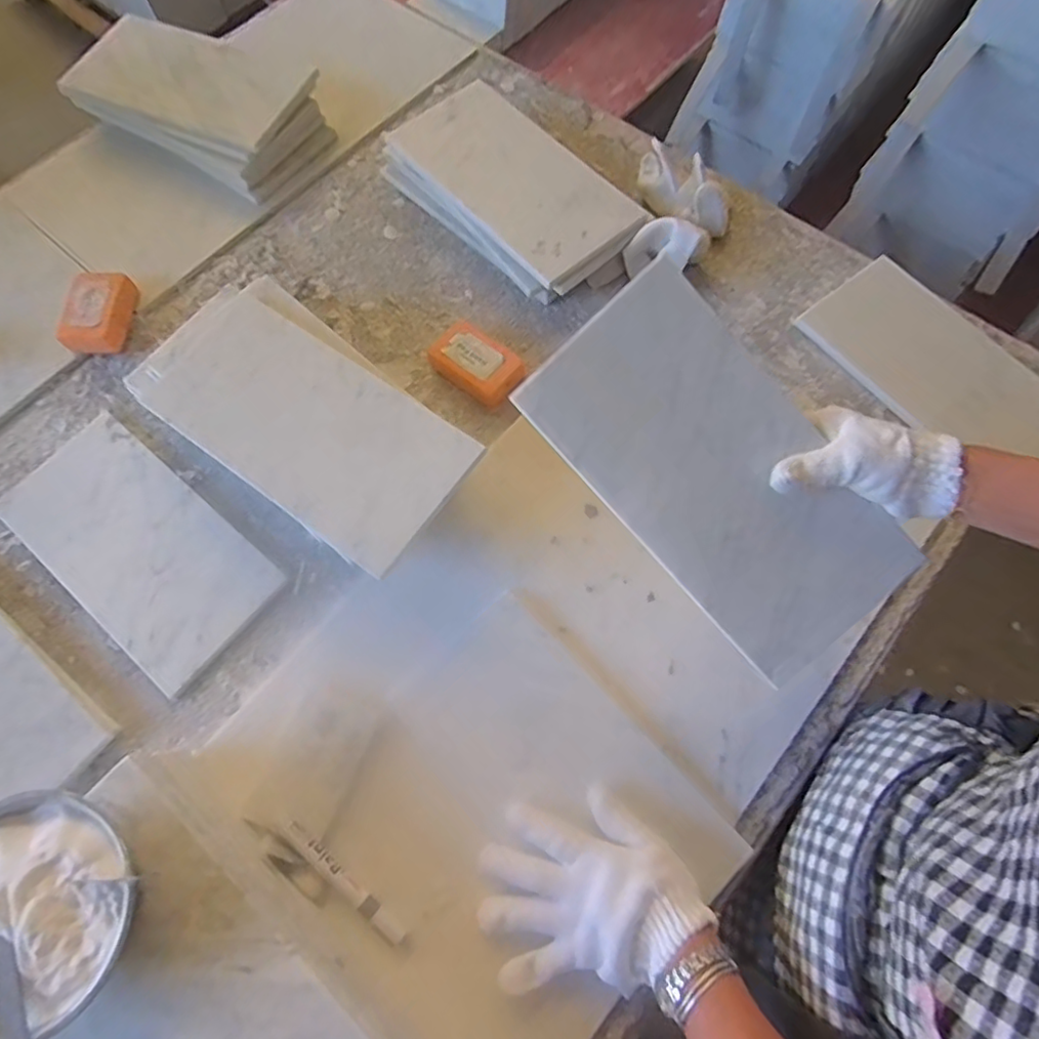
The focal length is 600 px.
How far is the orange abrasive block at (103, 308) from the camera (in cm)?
69.4
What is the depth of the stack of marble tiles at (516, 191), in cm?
73.2
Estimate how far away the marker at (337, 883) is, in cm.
48.8
